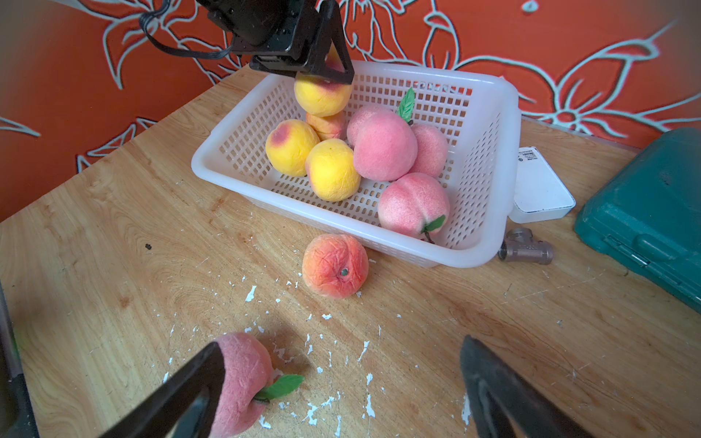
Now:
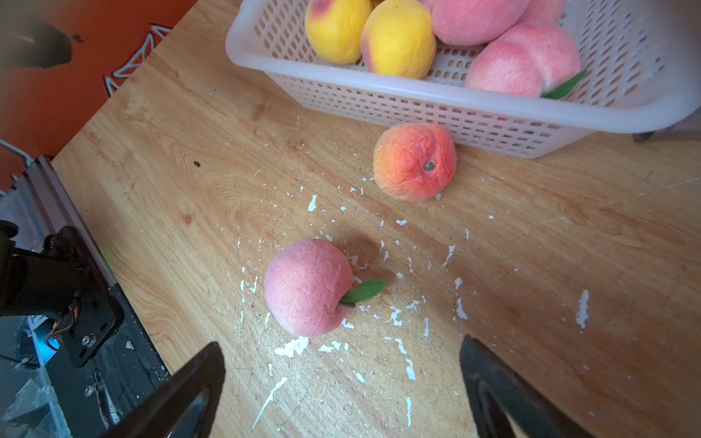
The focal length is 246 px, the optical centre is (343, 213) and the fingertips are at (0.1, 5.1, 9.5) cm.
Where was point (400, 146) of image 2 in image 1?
[320, 255]
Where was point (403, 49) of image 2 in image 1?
[333, 177]
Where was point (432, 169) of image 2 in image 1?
[346, 274]
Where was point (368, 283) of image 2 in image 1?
[287, 378]
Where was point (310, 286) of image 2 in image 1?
[224, 383]
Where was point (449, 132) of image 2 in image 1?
[363, 244]
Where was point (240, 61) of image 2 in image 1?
[200, 174]
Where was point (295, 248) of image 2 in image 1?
[220, 342]
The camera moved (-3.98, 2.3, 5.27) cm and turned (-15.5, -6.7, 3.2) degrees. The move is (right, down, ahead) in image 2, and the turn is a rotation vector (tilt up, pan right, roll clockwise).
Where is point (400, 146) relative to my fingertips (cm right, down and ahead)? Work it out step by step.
In image 1: (320, 255)
Lens distortion: small
With the camera's turn undone = (320, 255) rotated by (15.5, 6.7, -3.2) degrees = (350, 188)
Parallax in x = 350 - 400 = -50 px
Pixels from centre = 350 - 343 = 7 px
Depth = (focal length * move right - pixels from centre * move ahead) / parallax = (246 * (-3.98) - 7 * 5.27) / (-50) = (-979.08 - 36.89) / (-50) = -1015.97 / (-50) = 20.3 cm
Right of the camera ~ 4.8 cm
Down from the camera ~ -5.2 cm
From the fingertips = (right, down, depth) - fingertips = (4.8, -5.2, 20.3) - (0.1, 5.1, 9.5) = (4.7, -10.3, 10.8) cm
Would closing now pinch that exact spot? no
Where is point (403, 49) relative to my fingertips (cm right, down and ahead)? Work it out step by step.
In image 1: (333, 177)
Lens distortion: small, but non-square pixels can throw off triangulation
Depth ~ 24.0 cm
Right of the camera ~ 5.9 cm
Down from the camera ~ -15.0 cm
From the fingertips = (right, down, depth) - fingertips = (5.9, -15.0, 24.0) - (0.1, 5.1, 9.5) = (5.8, -20.1, 14.5) cm
Would closing now pinch that exact spot? no
